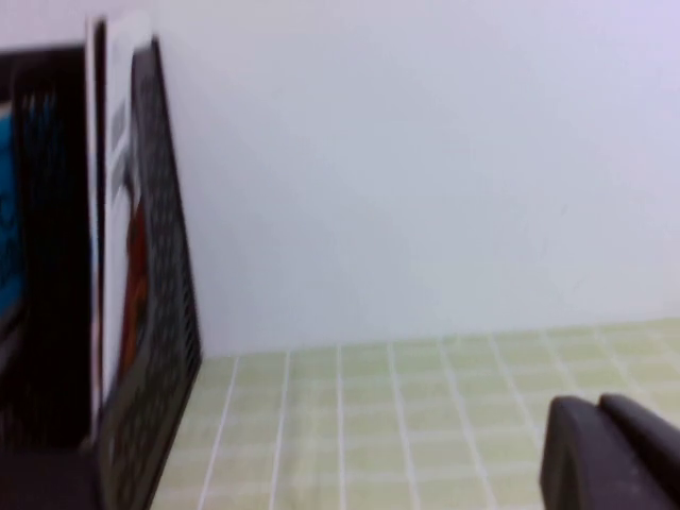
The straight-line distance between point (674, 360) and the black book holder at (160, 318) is 41.0 cm.
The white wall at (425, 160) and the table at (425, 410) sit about 20.2 cm from each other.
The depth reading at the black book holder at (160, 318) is 45.8 cm.
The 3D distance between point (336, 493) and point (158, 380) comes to 14.4 cm.
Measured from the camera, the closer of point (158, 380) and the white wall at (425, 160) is point (158, 380).
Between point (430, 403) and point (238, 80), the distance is 29.4 cm.
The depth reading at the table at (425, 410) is 49.0 cm.
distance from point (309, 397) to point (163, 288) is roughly 14.6 cm
